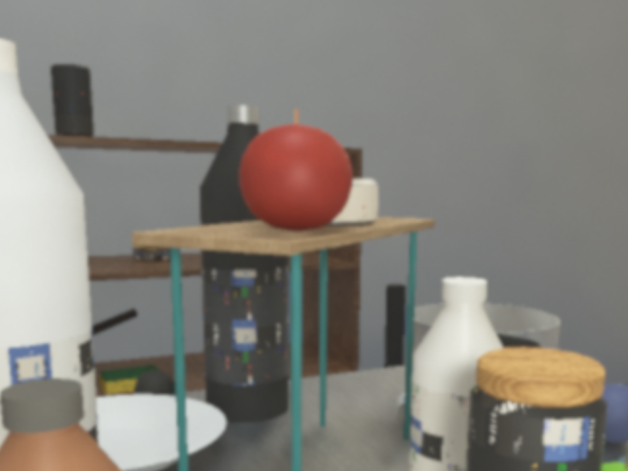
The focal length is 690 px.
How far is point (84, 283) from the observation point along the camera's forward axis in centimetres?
40.4

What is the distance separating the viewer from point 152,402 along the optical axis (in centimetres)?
69.3

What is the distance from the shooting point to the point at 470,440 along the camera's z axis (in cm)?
35.5

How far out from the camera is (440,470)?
447 mm

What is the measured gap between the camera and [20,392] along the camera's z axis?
0.276 m

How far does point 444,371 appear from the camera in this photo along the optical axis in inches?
17.39

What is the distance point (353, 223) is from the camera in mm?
519

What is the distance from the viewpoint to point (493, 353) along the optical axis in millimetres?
370

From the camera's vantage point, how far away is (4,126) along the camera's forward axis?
378 millimetres
